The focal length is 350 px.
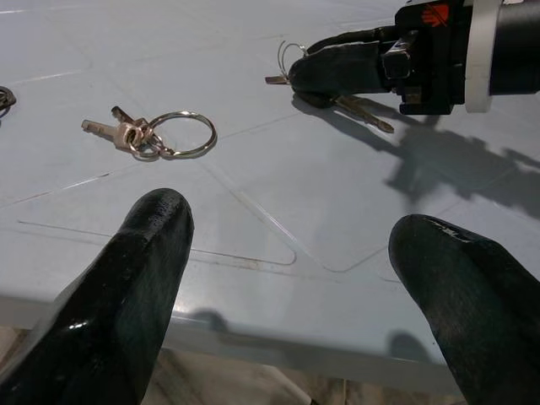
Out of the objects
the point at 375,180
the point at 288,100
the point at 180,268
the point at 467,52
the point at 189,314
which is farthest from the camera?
the point at 288,100

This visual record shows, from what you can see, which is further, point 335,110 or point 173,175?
point 335,110

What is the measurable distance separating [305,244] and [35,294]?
11.7 cm

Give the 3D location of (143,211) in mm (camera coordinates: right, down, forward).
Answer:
(-32, 2, 85)

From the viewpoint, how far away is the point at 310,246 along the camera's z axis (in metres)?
0.166

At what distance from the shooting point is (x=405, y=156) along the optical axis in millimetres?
218

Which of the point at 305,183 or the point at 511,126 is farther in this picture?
the point at 511,126

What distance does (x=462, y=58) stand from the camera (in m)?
0.165

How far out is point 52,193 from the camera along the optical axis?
0.173 metres

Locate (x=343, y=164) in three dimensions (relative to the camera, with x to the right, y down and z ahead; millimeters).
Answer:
(43, -23, 210)

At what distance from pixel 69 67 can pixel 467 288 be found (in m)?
0.280

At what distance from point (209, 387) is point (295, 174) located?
30.54 inches

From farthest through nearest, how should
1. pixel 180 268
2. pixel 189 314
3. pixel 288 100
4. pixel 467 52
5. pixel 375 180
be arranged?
1. pixel 288 100
2. pixel 375 180
3. pixel 467 52
4. pixel 189 314
5. pixel 180 268

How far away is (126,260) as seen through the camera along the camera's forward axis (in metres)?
0.066

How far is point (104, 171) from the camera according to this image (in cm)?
18.5

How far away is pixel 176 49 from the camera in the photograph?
10.94 inches

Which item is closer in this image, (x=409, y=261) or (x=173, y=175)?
(x=409, y=261)

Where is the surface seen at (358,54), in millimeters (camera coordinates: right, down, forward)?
(47, -81, 189)

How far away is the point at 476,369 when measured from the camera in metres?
0.068

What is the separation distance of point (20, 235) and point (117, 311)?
13.2 cm

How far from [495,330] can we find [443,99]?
0.154 metres

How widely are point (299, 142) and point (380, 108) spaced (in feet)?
0.264

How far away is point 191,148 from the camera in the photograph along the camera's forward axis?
8.01 inches
